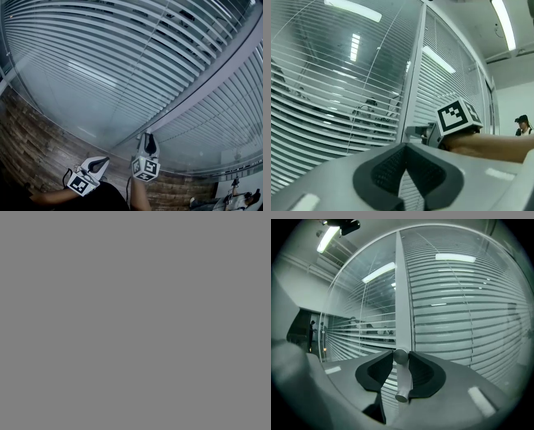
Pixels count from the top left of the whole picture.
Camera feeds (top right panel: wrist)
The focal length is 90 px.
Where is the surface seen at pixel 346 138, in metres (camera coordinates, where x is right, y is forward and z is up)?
(-0.166, 0.244, -0.098)

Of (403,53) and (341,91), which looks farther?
(403,53)

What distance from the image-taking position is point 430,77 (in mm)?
476

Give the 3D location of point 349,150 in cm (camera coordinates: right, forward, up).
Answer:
(-16.0, 24.3, -13.8)

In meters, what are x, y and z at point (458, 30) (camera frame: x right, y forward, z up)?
(0.851, 0.994, 1.160)

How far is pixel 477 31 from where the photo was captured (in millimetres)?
1609

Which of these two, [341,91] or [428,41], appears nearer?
[341,91]

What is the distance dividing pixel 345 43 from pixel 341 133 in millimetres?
314

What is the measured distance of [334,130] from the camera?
9.14 inches

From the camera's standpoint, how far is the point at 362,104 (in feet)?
0.928

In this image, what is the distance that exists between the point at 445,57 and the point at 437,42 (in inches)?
5.72

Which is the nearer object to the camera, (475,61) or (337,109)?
(337,109)

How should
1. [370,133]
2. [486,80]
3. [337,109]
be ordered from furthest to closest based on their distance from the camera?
1. [486,80]
2. [370,133]
3. [337,109]

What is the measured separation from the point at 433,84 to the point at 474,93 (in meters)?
0.769

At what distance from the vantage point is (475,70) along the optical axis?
109.5 centimetres

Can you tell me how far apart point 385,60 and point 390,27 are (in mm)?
218

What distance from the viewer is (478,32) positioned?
1.605 meters

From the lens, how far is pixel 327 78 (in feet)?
0.760

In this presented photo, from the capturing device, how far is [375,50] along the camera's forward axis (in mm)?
324

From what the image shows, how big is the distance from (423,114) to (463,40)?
148.9cm

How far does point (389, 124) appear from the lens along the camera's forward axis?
319 mm

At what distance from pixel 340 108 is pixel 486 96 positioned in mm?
1980

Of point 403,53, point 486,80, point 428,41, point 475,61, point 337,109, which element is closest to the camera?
point 337,109
